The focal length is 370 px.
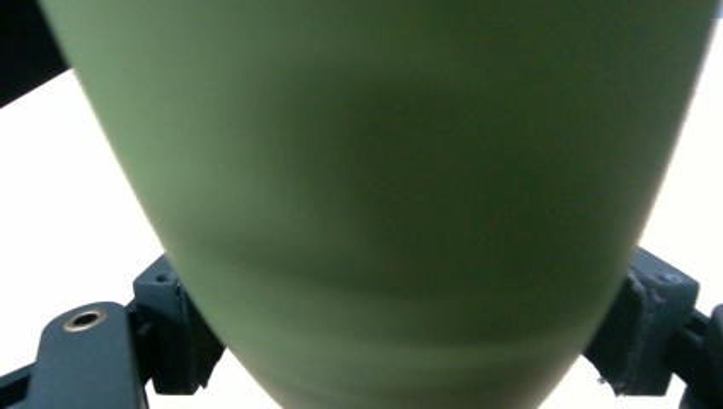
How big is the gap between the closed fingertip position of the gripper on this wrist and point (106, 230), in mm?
275

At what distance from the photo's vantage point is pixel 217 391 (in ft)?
0.624

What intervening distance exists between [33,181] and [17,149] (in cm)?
8.5

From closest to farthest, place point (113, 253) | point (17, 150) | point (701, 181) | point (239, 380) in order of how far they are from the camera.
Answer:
point (239, 380), point (701, 181), point (113, 253), point (17, 150)

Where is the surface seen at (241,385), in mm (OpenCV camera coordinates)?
(-62, 94, 190)

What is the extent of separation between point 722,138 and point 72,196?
516 mm

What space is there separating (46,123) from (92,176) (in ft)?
0.537

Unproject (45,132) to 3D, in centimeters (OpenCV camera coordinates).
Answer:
(-36.1, -8.2, 42.0)

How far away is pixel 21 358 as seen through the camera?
0.732 ft

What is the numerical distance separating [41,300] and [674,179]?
431 millimetres

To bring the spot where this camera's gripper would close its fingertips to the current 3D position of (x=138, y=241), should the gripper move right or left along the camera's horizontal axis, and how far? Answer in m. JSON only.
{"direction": "left", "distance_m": 0.175}

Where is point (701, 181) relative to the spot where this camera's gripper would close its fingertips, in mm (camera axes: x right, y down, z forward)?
(210, -21, 124)

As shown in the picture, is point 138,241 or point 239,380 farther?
point 138,241

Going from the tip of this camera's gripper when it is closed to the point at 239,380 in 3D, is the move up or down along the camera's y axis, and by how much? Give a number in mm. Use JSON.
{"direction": "down", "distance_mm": 86}

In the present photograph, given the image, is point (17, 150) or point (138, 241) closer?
point (138, 241)

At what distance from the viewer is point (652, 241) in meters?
0.213

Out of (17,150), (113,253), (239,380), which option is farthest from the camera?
(17,150)

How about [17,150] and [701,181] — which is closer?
[701,181]

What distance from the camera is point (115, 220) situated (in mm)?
297

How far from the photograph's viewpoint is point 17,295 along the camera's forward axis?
0.257 metres

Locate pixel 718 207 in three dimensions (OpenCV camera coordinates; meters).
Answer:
(0.215, 0.002, 0.221)

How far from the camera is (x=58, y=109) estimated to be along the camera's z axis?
0.455 meters

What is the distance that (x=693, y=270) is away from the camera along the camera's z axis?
19.7cm

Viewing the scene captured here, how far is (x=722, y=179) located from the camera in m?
0.235

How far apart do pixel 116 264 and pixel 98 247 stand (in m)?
0.030

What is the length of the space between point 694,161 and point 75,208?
1.560 feet

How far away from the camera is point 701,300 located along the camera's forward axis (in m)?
0.185
